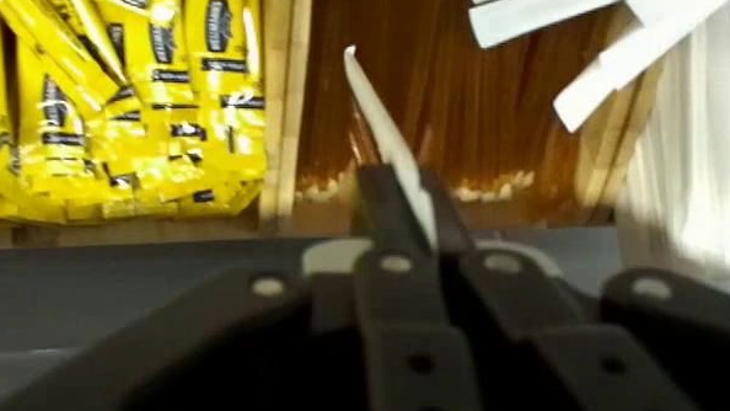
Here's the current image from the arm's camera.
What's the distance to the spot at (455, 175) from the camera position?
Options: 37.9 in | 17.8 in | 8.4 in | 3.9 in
17.8 in

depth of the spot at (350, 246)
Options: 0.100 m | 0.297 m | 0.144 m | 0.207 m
0.144 m

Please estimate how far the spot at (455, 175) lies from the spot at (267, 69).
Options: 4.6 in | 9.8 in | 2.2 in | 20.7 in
4.6 in

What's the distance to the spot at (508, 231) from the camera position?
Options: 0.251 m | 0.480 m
0.480 m

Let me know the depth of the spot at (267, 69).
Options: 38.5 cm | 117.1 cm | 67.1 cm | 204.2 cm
38.5 cm

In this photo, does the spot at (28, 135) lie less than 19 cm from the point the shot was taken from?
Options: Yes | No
No

